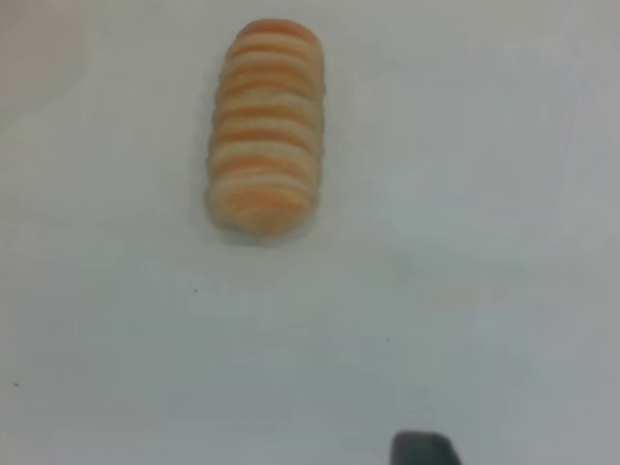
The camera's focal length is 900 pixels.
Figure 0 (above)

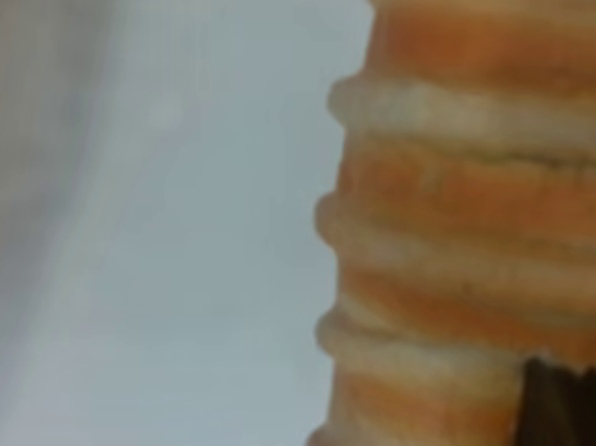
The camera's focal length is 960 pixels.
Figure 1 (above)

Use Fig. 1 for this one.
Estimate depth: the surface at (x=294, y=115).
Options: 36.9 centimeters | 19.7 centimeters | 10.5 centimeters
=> 19.7 centimeters
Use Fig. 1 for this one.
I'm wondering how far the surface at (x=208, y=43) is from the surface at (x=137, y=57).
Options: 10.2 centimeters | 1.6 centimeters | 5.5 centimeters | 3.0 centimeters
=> 1.6 centimeters
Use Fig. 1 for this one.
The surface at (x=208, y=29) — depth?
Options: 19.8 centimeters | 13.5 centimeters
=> 19.8 centimeters
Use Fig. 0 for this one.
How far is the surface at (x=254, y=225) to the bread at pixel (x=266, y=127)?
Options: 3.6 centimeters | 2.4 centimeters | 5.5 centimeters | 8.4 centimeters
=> 5.5 centimeters
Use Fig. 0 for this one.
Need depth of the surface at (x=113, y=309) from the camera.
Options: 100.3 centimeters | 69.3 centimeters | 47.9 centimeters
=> 47.9 centimeters
